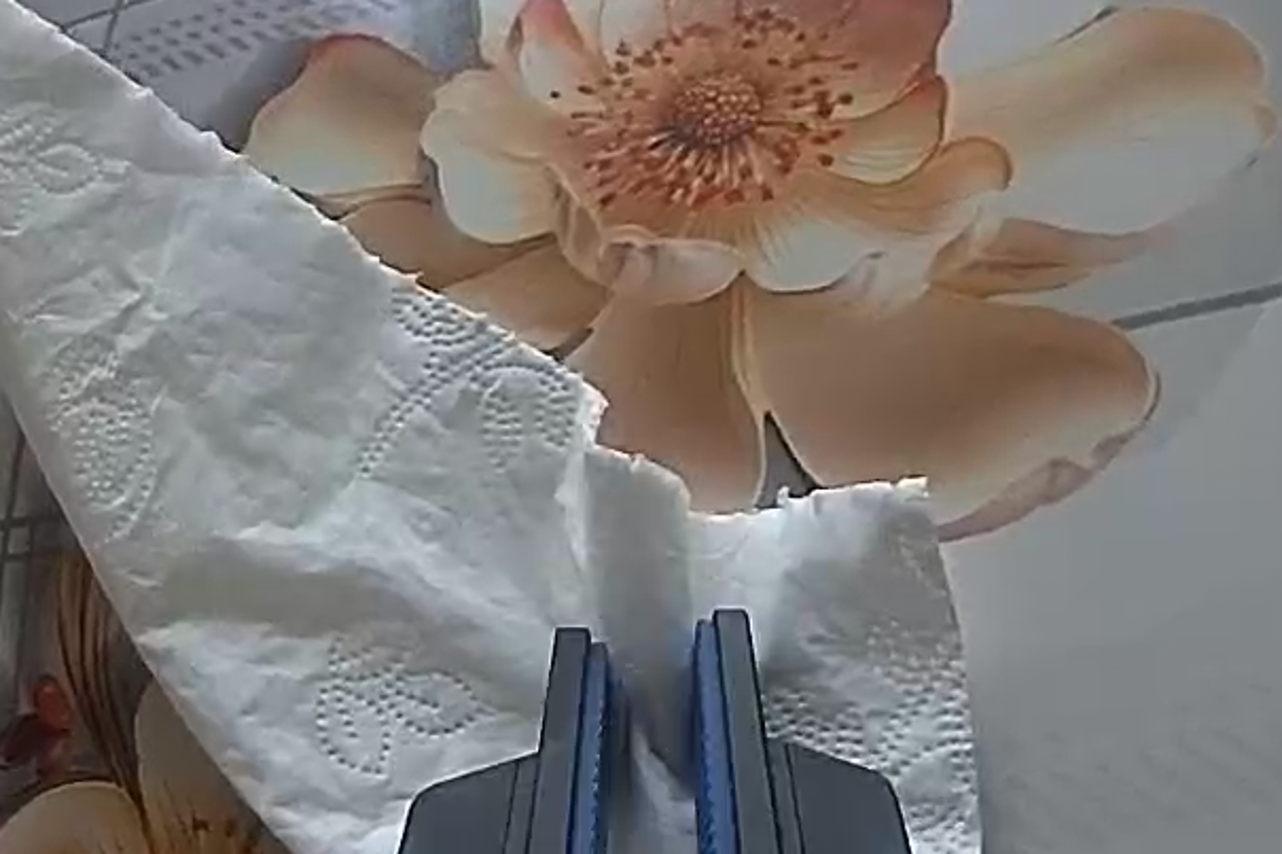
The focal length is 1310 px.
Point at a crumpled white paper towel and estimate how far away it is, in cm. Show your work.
Position in the image: (297, 407)
Edge pixels: (247, 801), (506, 334)
Size in the image = √((506 − 247)² + (801 − 334)²) = 534 px
True size ≈ 5.7 cm
Distance = focal length × true size / size in the image = 1310 × 5.7 / 534 = 14.0 cm
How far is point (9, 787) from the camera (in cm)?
14.2
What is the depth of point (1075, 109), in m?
0.144
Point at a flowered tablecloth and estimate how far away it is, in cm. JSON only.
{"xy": [1272, 664], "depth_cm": 11.1}
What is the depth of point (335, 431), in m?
0.136
